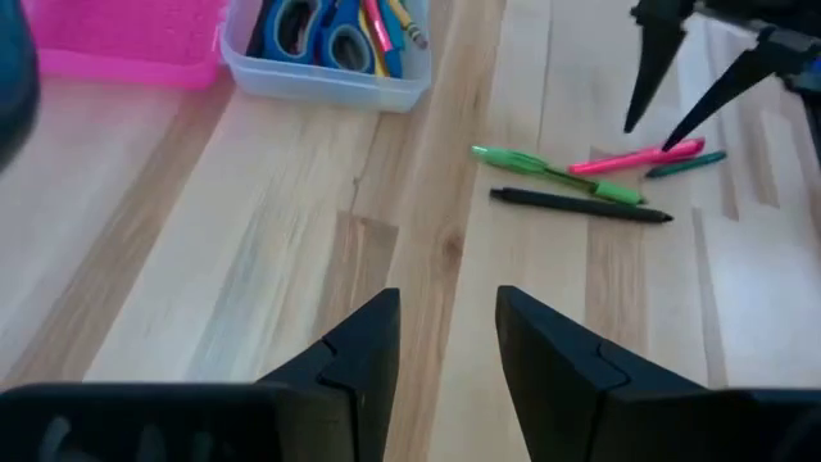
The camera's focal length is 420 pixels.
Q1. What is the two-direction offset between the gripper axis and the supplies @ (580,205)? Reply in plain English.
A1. The sideways and vertical offset from the gripper's axis to the supplies @ (580,205) is 110 millimetres to the right and 27 millimetres down.

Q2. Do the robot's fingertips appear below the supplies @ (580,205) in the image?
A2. Yes.

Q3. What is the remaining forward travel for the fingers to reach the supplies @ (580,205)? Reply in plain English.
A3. Along the gripper's pointing direction, the supplies @ (580,205) lie ahead of the fingertips by 192 millimetres.

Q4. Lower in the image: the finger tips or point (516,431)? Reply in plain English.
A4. Point (516,431) is lower in the image.

